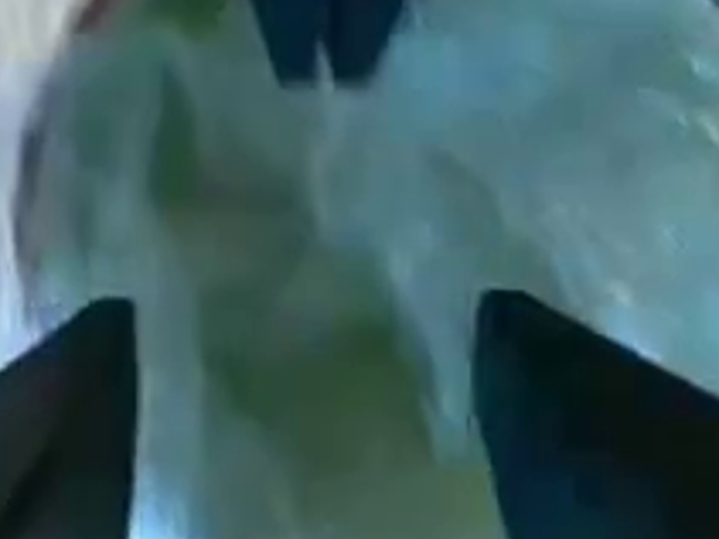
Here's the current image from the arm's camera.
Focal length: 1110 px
Subtracting the depth of the spot at pixel (669, 394) from that of the spot at pixel (478, 127) gives 2 inches.
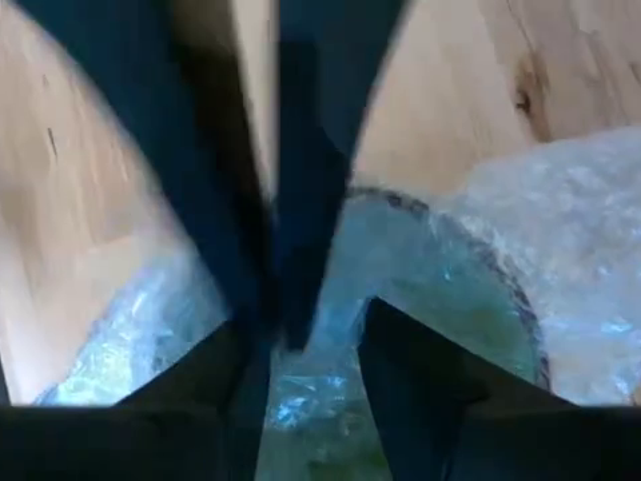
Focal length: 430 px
Subtracting the depth of the spot at pixel (378, 337) from that of the spot at pixel (489, 56) gives 4 inches.
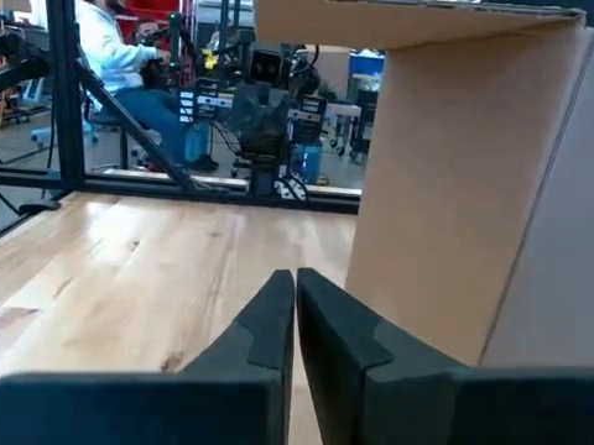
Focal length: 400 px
Subtracting the depth of the spot at pixel (172, 419) from that of the spot at pixel (439, 120) gives 9 inches.
